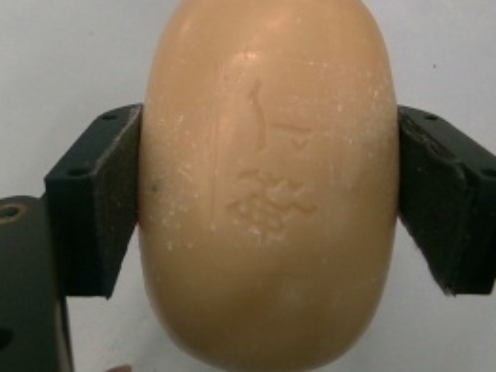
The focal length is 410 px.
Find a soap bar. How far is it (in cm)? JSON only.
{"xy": [268, 150], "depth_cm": 8.1}
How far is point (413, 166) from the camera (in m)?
0.09
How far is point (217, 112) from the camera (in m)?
0.08
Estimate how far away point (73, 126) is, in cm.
16.9
